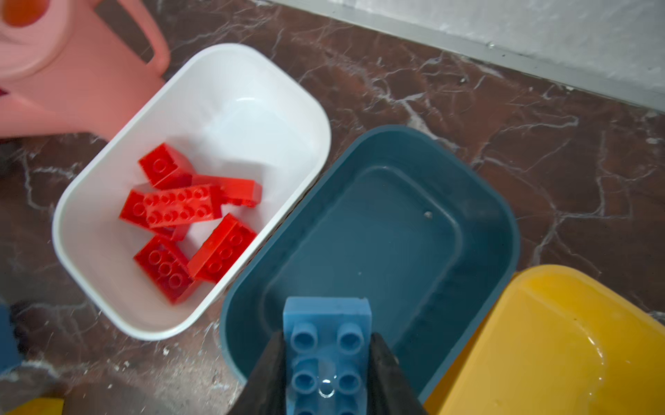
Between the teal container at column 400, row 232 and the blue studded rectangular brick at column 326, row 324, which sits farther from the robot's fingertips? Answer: the teal container
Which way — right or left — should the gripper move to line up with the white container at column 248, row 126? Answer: left
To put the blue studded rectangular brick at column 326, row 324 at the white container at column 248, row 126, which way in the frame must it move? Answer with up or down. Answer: up
